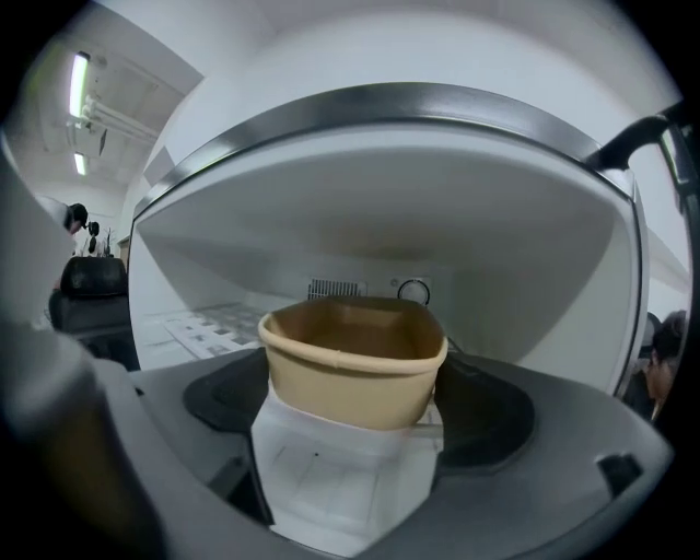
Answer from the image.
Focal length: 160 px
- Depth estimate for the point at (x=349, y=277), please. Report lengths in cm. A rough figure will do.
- 25 centimeters
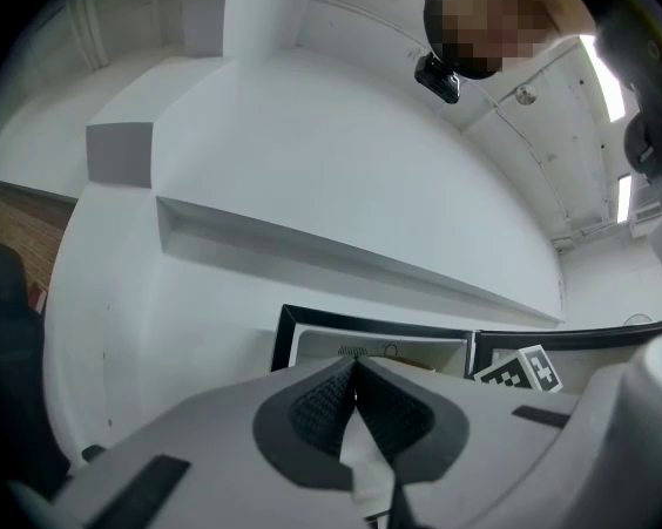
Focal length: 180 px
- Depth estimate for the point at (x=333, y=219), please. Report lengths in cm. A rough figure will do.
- 60 centimeters
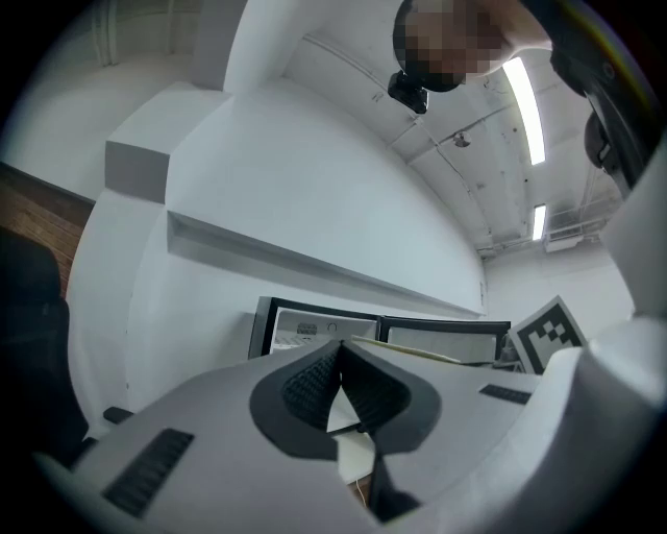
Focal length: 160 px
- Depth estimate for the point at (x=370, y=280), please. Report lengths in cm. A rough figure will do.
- 108 centimeters
